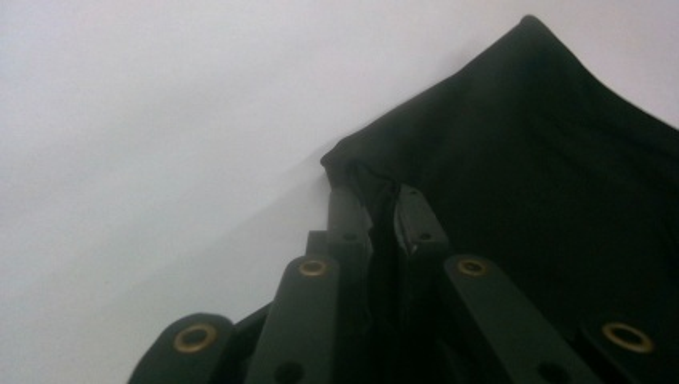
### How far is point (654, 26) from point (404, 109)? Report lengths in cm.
Just about 19.5 centimeters.

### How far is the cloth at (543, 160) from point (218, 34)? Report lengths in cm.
Just about 15.4 centimeters.

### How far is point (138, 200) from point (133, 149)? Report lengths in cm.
Just about 2.0 centimeters.

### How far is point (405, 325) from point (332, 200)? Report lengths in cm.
Just about 4.2 centimeters.

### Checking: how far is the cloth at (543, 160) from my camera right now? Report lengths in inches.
6.1 inches or so.

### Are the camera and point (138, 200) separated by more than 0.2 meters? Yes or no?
no

